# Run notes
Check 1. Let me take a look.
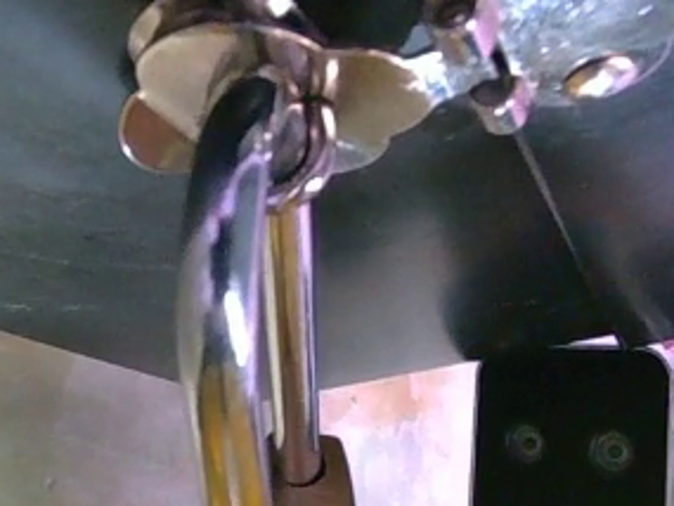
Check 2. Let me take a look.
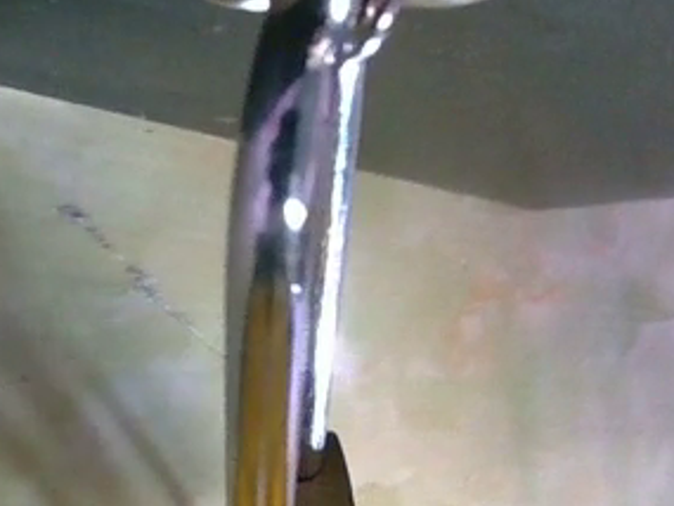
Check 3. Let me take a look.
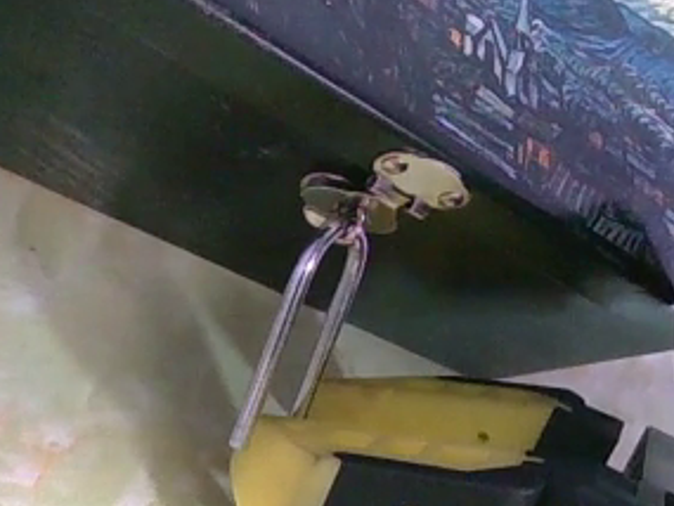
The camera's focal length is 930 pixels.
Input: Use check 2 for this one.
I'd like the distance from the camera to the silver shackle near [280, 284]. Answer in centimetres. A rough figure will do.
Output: About 7 centimeters from the camera.
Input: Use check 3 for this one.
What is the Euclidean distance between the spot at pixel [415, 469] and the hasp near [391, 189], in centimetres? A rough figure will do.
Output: My estimate is 5 centimeters.
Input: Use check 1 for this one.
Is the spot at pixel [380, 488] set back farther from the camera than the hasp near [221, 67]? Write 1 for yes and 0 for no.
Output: 1
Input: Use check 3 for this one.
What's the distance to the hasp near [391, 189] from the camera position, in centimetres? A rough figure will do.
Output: 18 centimeters.
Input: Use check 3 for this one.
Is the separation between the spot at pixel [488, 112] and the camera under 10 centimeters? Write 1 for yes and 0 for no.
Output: 0
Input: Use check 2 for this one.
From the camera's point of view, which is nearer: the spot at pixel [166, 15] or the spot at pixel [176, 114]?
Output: The nearer one is the spot at pixel [166, 15].
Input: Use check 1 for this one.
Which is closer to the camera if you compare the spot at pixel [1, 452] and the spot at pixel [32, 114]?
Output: The spot at pixel [32, 114], I think.
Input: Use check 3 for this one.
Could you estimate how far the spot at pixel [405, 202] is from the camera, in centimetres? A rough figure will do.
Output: Roughly 19 centimeters.
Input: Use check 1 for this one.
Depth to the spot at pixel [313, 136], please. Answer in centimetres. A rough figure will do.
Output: 6 centimeters.
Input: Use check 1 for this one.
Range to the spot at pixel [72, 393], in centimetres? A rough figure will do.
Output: Around 17 centimeters.
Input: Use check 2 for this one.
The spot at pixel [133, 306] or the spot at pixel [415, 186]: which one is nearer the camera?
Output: I'd say the spot at pixel [133, 306].
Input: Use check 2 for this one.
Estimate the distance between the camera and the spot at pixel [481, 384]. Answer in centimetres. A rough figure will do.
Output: Estimated at 16 centimeters.
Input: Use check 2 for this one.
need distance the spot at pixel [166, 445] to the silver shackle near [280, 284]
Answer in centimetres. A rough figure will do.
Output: It's about 5 centimeters.
